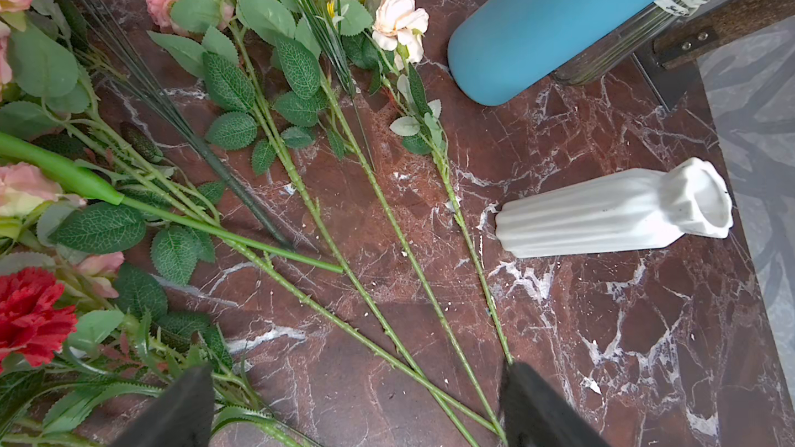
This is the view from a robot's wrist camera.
When painting this scene from back to front, would the red flower near (12, 320) be painted before the white ribbed vase near (630, 210)? no
Which direction, left or right, in the image should the white ribbed vase near (630, 210) be carried to place it onto the red flower near (12, 320)? left
A helper must lay a rope straight from the camera to one object. Which requires the shortest rope, the red flower near (12, 320) or the white ribbed vase near (630, 210)? the red flower
If this photo were rotated 180 degrees, which would then sit nearer the top edge, the red flower near (12, 320) or the white ribbed vase near (630, 210)? the red flower
Seen from the camera, in which direction would pushing the white ribbed vase near (630, 210) sideways never bring it nearer to the red flower near (12, 320): right or left? right
